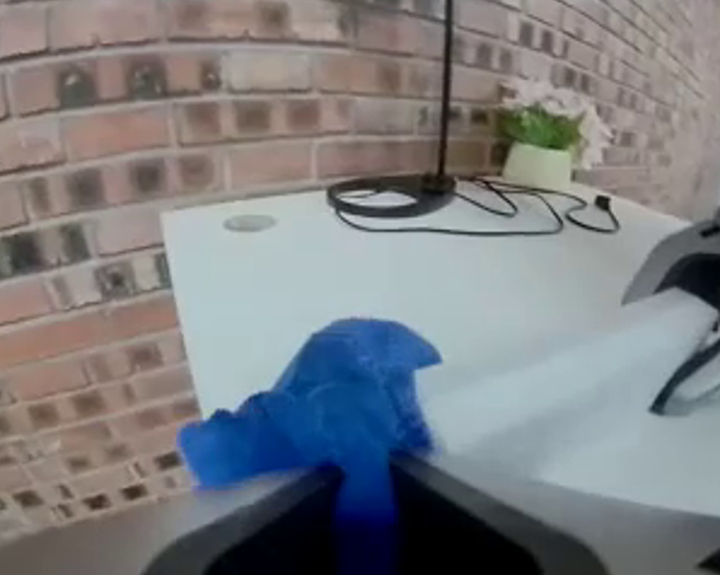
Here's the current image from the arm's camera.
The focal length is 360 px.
From the viewpoint of this photo, the surface at x=397, y=213 is 17 in away.
The surface at x=160, y=42 sits 13 in from the camera.
A string stretched from the surface at x=397, y=213 to the surface at x=160, y=42 would measure 13 in.
From the viewpoint of this photo, the surface at x=54, y=97 is 12 in away.
For the cloth at x=341, y=411 versus the surface at x=597, y=221, the deeper object is the surface at x=597, y=221.
